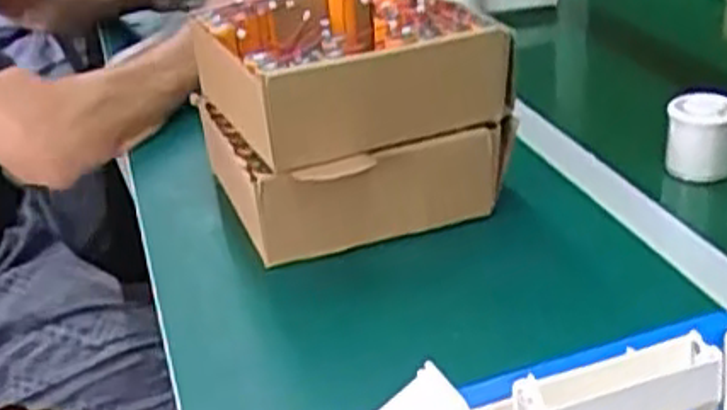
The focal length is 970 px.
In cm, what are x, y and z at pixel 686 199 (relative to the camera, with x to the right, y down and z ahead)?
(29.2, -0.5, 87.7)

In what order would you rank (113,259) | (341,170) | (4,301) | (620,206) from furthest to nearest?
(113,259), (4,301), (620,206), (341,170)

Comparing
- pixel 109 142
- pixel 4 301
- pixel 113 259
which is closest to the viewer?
pixel 109 142

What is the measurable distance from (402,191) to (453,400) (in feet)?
0.901

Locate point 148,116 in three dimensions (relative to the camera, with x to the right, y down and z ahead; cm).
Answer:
(-21.4, -8.8, 97.1)

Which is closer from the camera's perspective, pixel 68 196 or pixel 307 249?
pixel 307 249

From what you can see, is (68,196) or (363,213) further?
(68,196)

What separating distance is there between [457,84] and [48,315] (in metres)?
0.560

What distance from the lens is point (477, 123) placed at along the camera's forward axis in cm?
77.0

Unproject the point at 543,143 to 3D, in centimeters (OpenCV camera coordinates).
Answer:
(14.4, -4.9, 77.4)

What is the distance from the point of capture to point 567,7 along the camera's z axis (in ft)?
6.437

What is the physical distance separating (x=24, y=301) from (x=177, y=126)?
282 mm

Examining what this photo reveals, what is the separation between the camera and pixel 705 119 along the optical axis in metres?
0.830

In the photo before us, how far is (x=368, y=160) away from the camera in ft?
2.332

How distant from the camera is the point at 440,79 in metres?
0.755

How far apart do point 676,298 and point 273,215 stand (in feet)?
1.035

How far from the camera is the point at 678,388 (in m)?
0.484

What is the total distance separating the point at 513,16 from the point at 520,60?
47.4cm

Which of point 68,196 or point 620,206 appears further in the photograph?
point 68,196

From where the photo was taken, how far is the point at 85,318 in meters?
1.062

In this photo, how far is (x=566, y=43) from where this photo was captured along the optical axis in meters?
1.976

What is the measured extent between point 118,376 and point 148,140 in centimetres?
27.2

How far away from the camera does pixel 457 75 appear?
0.748 meters
